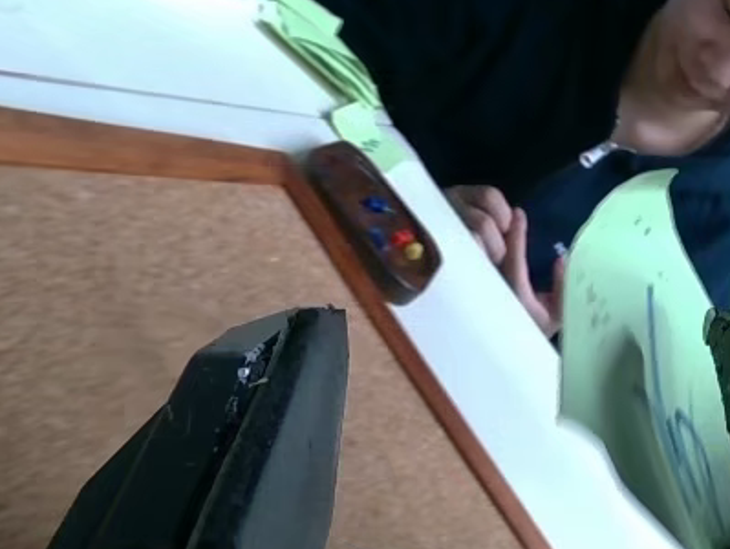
> Please tell me the depth of the spot at pixel (244, 218) as seen from the camera. Roughly is fine. Use a full sentence.
The camera's distance to the spot at pixel (244, 218) comes out to 28 centimeters.
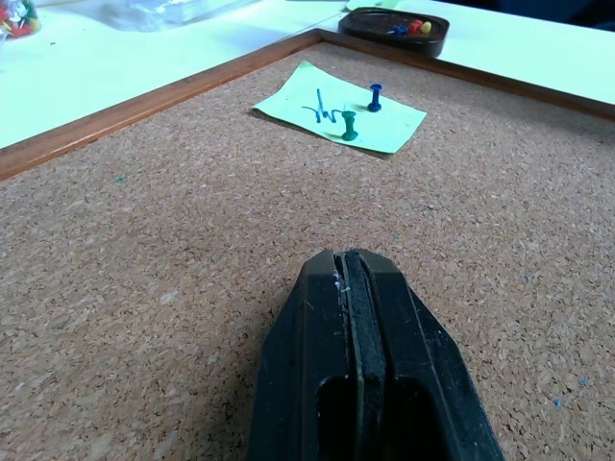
> Please tell me the depth of the spot at pixel (262, 117) as seen from the camera. Roughly is fine. Use a full sentence.
The camera's distance to the spot at pixel (262, 117) comes out to 19 centimeters.
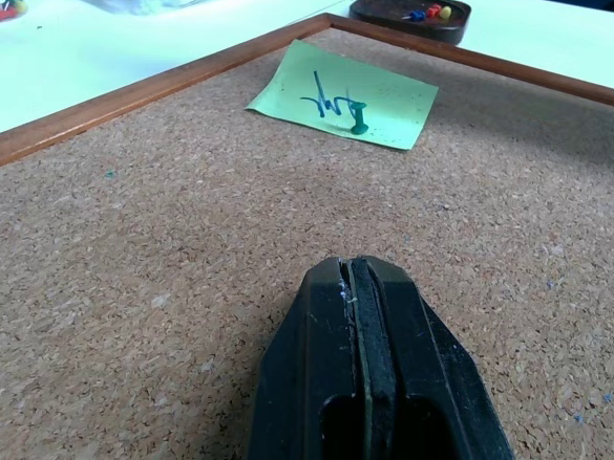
> Please tell me the depth of the spot at pixel (129, 113) as seen from the camera. Roughly is fine. Use a full sentence.
The camera's distance to the spot at pixel (129, 113) comes out to 18 centimeters.
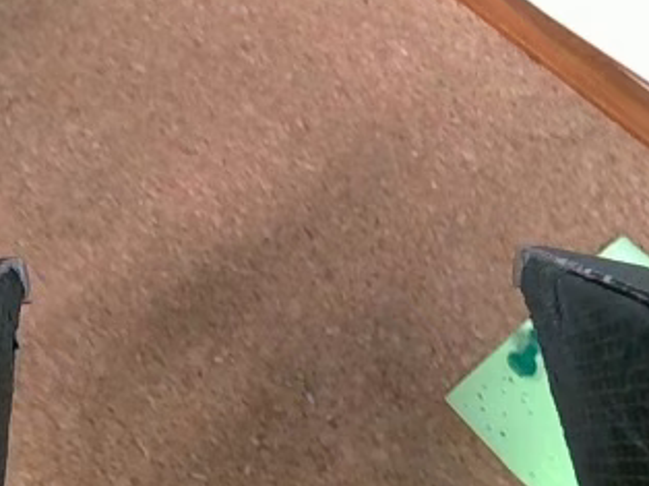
> Please tell me the depth of the spot at pixel (567, 191) as seen from the camera. Roughly is fine. Use a full sentence.
The camera's distance to the spot at pixel (567, 191) comes out to 25 centimeters.
